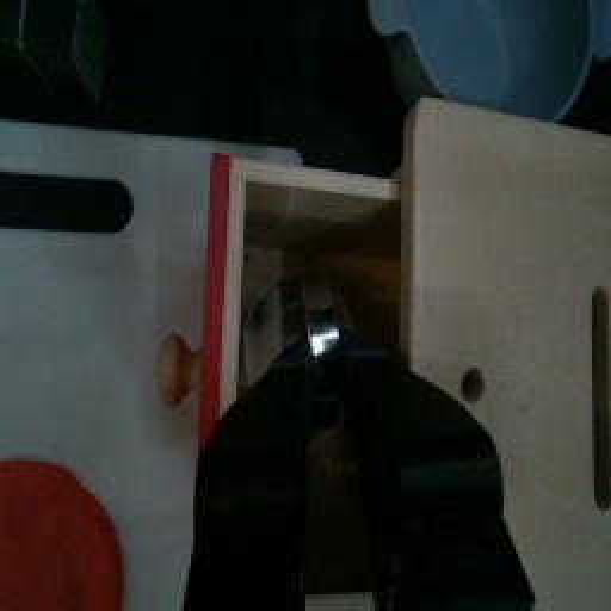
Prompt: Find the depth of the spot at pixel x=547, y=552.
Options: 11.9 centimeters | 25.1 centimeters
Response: 11.9 centimeters

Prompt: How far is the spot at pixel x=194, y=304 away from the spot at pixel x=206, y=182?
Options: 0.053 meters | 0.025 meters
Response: 0.053 meters

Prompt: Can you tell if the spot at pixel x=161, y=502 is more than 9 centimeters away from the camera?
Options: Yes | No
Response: Yes

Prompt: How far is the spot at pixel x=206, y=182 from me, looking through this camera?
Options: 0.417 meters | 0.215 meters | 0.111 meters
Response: 0.215 meters

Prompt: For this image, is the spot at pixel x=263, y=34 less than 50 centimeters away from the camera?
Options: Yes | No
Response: Yes

